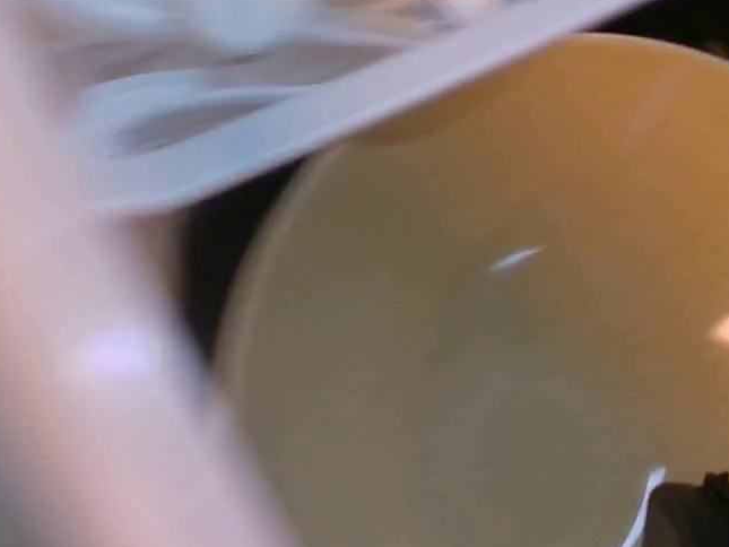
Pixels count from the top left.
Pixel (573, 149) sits 33.8 centimeters from the camera.
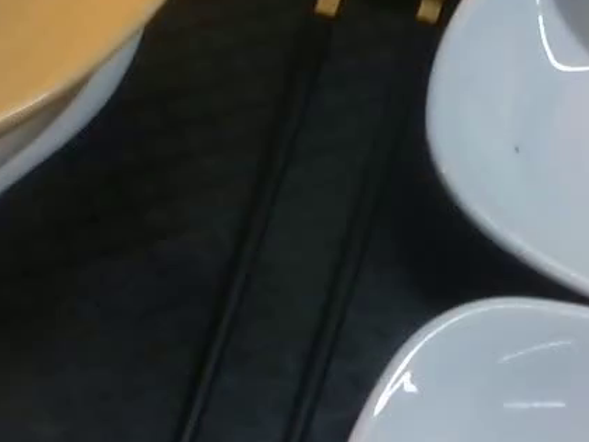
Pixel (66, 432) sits 30.8 centimeters from the camera.
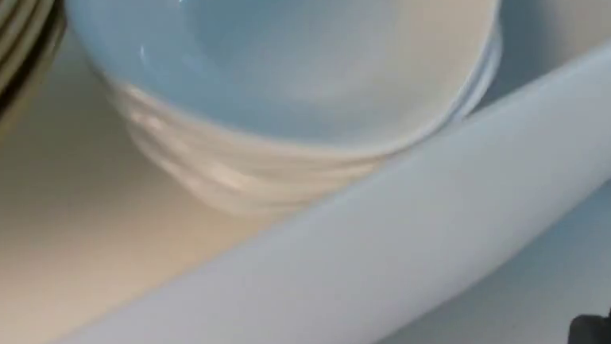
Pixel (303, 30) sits 25.2 centimeters from the camera.
